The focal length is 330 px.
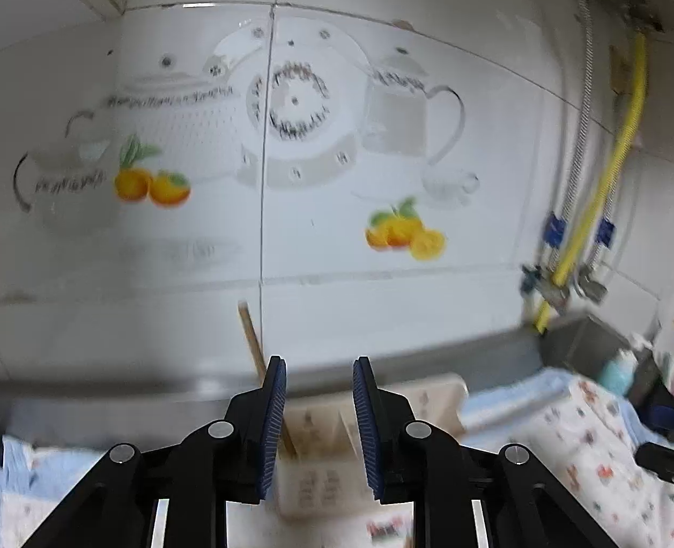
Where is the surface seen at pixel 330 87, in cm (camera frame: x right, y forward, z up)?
(-0.4, 24.5, 15.6)

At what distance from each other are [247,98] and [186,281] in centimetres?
16.7

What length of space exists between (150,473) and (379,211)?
0.286 m

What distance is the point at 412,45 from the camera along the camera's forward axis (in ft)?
0.811

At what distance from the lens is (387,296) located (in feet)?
1.179

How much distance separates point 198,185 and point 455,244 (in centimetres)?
27.6

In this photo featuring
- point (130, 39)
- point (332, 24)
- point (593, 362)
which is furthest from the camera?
point (593, 362)

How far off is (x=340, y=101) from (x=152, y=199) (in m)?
0.177

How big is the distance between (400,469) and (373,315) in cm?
29.6

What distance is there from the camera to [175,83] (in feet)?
0.661

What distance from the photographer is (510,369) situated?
0.491m

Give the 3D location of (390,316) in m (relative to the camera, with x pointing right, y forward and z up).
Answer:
(0.062, 0.374, -0.049)

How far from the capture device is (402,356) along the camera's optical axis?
1.314 ft

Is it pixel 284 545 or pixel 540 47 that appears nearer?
pixel 284 545

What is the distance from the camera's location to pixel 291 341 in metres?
0.342

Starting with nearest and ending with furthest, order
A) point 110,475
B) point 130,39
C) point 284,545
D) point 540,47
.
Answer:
point 110,475 < point 130,39 < point 284,545 < point 540,47

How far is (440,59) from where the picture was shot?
261 mm

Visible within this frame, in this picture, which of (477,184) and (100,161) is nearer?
(100,161)

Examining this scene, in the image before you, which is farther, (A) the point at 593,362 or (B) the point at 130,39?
(A) the point at 593,362

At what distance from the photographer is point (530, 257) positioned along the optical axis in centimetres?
42.3

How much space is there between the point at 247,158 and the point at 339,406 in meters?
0.232

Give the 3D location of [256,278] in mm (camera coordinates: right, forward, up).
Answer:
(-74, 298, -4)

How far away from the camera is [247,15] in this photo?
0.195m
